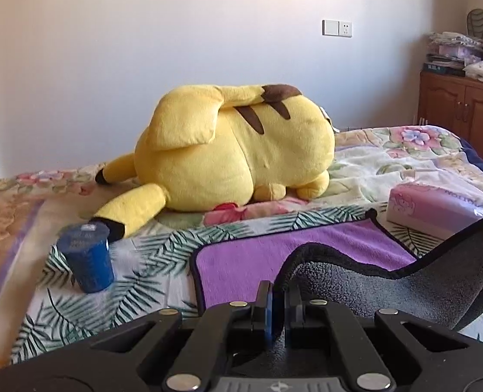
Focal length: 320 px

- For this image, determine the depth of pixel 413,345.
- 6.5 cm.
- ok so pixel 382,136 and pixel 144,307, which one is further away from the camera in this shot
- Pixel 382,136.
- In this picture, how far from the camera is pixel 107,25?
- 126.6 cm.
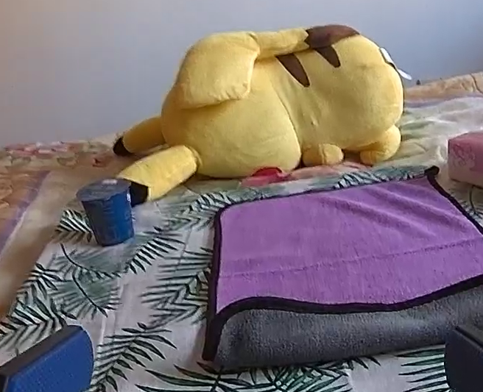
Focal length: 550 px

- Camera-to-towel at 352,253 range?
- 53.9 cm.
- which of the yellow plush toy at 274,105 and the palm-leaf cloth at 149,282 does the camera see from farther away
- The yellow plush toy.
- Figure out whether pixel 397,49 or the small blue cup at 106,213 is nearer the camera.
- The small blue cup at 106,213.
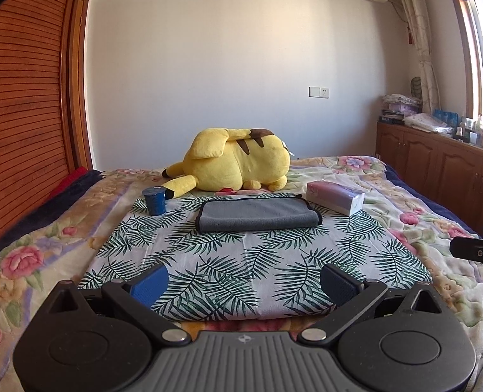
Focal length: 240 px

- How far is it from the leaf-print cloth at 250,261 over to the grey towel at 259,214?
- 17.3 cm.
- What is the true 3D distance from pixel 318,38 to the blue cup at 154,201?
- 179.9 cm.
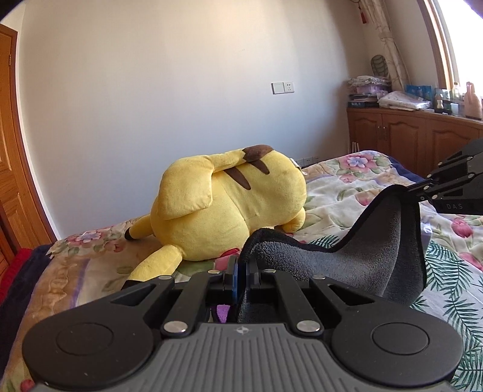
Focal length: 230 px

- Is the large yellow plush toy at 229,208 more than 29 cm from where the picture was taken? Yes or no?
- Yes.
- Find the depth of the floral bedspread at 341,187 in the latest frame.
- 71.8 cm.
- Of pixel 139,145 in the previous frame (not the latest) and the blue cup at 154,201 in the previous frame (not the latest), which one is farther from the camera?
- Pixel 139,145 in the previous frame (not the latest).
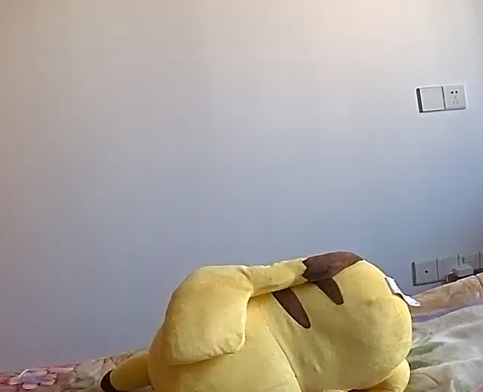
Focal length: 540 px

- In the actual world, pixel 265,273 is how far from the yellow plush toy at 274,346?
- 10.2 cm.
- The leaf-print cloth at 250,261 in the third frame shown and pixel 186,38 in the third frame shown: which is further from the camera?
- Pixel 186,38 in the third frame shown.
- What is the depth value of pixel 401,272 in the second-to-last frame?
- 21.4 cm.
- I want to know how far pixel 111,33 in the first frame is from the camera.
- 128.6 cm.
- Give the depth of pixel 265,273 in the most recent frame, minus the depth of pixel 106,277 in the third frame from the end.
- 37.4 cm.
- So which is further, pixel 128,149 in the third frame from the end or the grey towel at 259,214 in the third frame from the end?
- Pixel 128,149 in the third frame from the end.
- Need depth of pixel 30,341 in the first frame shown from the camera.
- 26.6 cm.
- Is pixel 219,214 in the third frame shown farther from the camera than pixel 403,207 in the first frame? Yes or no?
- Yes.
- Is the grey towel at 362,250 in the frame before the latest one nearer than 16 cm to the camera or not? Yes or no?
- No.
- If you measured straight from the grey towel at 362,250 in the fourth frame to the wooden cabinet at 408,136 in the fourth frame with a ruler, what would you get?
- 140.9 cm.
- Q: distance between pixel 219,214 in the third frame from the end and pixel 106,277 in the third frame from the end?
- 31.2 cm.
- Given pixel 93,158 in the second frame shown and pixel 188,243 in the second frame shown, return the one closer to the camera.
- Pixel 188,243 in the second frame shown.
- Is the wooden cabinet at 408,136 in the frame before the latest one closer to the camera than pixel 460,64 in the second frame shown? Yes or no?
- Yes.
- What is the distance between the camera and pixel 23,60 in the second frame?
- 179.6 cm.
